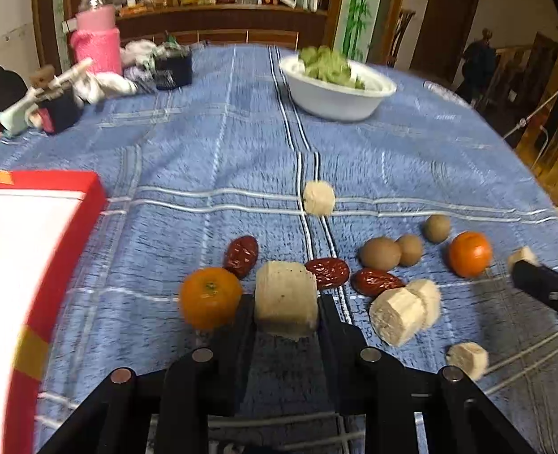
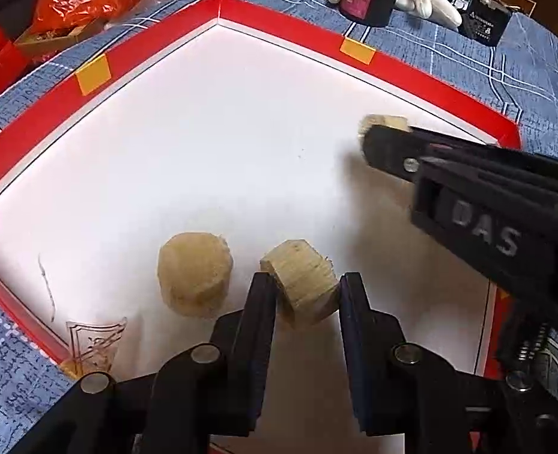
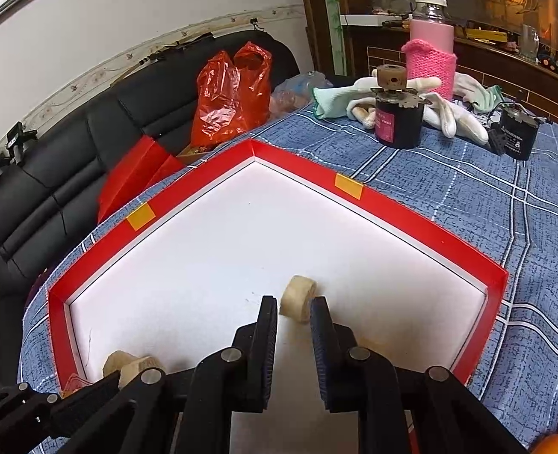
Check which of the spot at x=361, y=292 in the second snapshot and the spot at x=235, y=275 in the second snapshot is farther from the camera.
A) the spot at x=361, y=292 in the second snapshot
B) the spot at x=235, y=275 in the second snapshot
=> B)
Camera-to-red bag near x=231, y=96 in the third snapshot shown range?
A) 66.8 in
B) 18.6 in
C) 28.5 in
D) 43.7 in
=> C)
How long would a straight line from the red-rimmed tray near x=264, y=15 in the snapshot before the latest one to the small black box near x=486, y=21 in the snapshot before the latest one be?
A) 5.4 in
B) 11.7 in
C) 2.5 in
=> B)
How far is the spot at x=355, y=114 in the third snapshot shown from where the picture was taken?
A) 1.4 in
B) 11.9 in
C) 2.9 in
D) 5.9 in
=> B)
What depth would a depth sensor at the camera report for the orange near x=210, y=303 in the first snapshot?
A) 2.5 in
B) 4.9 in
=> B)
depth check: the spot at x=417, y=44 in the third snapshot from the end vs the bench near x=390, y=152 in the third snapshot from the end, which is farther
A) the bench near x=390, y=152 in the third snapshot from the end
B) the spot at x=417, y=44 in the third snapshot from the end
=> B)
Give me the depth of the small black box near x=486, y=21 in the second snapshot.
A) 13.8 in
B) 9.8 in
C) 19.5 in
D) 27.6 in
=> A)
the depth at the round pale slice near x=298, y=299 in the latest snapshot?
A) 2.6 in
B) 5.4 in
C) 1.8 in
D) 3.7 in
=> B)
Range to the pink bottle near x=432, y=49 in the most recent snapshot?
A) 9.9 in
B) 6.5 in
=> A)
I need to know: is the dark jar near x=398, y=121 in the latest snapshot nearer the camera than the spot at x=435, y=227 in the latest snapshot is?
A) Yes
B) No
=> B)
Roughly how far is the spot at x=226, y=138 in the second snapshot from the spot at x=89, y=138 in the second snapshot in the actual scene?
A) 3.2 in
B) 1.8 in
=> A)
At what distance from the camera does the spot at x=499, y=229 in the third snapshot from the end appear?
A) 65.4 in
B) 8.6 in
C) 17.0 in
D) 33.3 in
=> B)
